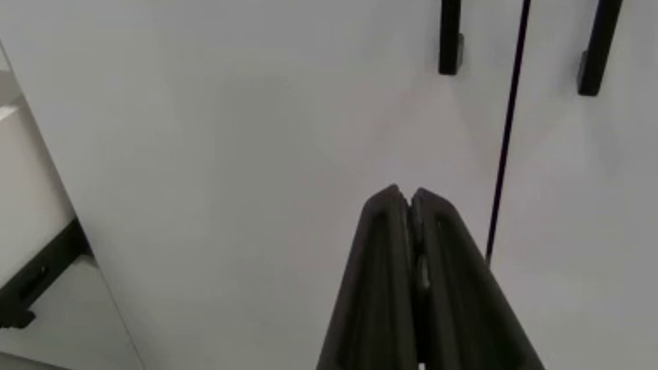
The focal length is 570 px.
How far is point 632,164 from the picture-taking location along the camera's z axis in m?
0.365

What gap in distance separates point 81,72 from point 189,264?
204mm

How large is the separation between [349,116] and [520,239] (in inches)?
6.44

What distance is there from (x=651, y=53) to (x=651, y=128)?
0.051 m

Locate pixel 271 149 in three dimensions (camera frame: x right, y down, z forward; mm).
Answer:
(-44, -27, 448)

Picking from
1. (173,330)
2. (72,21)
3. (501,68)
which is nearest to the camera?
(501,68)

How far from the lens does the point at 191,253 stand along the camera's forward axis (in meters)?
0.552

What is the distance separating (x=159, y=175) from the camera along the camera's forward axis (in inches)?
19.71

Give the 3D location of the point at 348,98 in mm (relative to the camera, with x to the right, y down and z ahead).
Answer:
(14, -60, 402)

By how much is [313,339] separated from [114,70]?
0.314 metres

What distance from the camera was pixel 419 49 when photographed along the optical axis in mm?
365

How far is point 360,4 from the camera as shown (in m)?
0.361

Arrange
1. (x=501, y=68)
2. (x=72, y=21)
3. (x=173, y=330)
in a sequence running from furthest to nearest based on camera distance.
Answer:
(x=173, y=330)
(x=72, y=21)
(x=501, y=68)

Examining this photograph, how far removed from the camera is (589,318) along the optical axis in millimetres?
449

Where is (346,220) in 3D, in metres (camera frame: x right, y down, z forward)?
(0.015, 0.030, 0.466)

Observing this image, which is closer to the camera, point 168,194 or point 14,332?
point 168,194

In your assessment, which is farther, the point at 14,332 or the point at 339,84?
the point at 14,332

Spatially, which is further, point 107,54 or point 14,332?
point 14,332

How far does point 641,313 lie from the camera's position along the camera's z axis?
16.89 inches

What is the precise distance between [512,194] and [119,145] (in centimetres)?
32.7

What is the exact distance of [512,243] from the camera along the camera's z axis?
43.1 cm

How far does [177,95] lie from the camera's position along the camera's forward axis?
444 millimetres

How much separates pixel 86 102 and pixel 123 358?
14.97 inches
